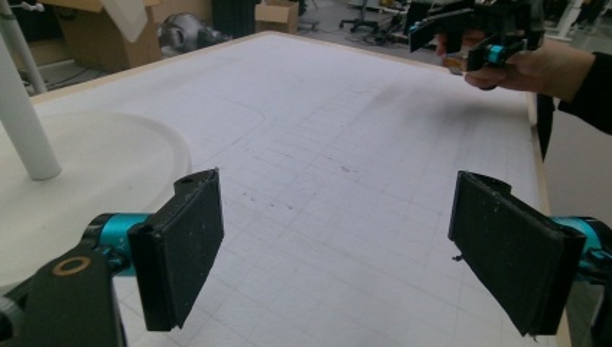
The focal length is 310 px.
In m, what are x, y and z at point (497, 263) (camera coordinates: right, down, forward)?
(0.049, 0.023, 0.080)

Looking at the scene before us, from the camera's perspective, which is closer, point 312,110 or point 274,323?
point 274,323

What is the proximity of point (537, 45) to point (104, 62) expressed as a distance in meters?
2.408

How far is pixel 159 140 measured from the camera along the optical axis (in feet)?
0.946

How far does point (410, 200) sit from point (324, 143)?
0.352 feet

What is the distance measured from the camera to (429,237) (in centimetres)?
23.1

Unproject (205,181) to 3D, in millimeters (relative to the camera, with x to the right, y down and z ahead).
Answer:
(-29, 2, 92)

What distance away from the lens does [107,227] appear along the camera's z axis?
0.254 ft

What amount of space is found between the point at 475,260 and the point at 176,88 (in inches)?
16.25

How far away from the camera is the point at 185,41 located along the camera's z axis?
228.1 centimetres

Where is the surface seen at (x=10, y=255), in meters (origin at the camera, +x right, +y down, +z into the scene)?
(-0.170, 0.047, 0.180)

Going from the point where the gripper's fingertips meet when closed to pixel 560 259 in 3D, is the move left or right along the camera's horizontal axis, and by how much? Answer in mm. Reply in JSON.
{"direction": "right", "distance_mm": 42}

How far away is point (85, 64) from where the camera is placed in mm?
2116

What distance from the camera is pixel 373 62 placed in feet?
1.858

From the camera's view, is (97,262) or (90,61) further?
(90,61)

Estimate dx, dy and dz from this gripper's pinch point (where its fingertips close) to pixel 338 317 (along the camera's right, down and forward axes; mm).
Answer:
(9, 74, 63)

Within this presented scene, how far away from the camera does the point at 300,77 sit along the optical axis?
47.9 centimetres

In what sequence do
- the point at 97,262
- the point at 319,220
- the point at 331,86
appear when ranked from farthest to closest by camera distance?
the point at 331,86, the point at 319,220, the point at 97,262

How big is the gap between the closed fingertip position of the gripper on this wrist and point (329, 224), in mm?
125

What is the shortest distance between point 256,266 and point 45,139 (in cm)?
17.9

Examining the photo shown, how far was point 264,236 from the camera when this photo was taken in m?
0.220

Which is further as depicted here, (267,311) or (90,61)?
(90,61)

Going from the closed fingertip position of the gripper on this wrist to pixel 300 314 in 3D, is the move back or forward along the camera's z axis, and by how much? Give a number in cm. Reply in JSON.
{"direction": "forward", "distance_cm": 6.3}

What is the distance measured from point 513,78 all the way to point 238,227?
1.227ft

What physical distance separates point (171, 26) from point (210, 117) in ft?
7.610

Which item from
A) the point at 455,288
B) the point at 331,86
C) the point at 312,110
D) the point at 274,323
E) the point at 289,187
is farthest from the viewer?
the point at 331,86

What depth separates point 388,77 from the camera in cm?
51.1
